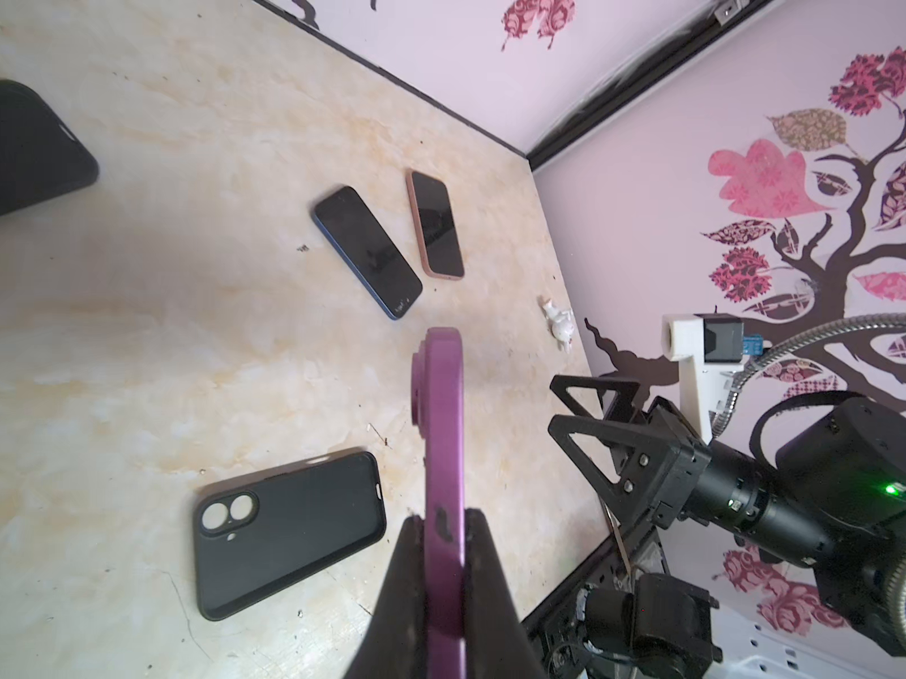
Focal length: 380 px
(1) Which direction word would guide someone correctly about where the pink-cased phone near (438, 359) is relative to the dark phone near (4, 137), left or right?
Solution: right
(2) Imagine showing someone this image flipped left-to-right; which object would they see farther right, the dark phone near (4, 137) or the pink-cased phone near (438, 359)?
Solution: the dark phone
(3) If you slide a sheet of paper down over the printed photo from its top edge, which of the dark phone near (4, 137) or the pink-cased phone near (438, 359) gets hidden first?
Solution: the dark phone
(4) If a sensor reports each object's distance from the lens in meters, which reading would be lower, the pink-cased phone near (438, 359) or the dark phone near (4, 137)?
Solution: the pink-cased phone
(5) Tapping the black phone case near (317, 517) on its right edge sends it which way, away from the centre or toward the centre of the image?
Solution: away from the centre
